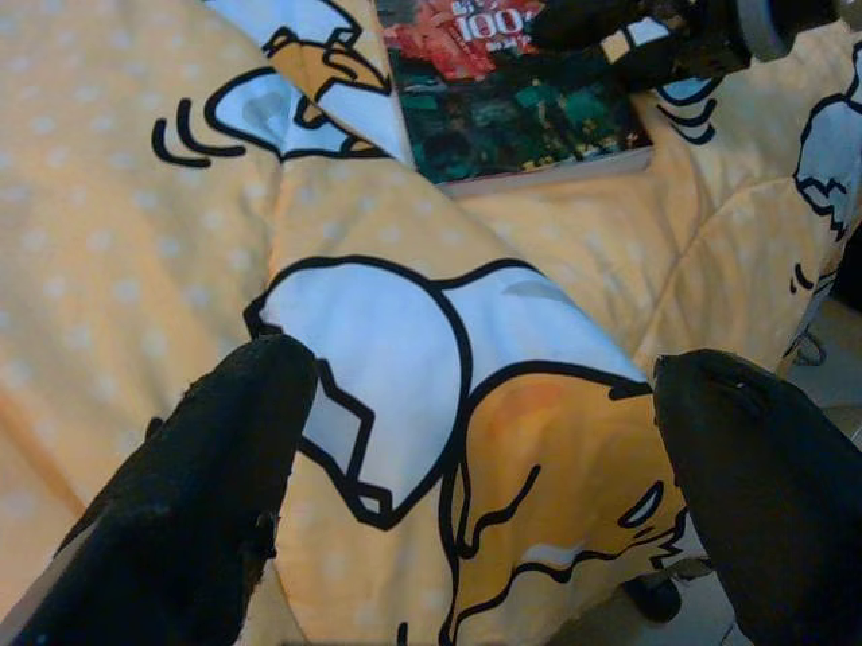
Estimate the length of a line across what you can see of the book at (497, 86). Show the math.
True size ≈ 13.5 cm
Opposite edges: (399, 101), (606, 71)
Size in pixels = sqrt((606 - 399)^2 + (101 - 71)^2) = 209 px
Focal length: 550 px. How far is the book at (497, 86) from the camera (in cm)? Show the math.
Distance from the camera = focal length * true size / size in pixels = 550 * 13.5 / 209 = 35.5 cm
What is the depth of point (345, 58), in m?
0.358
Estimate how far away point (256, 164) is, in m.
0.262
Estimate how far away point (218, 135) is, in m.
0.265
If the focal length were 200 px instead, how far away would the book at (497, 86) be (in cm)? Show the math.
Distance from the camera = focal length * true size / size in pixels = 200 * 13.5 / 209 = 12.9 cm
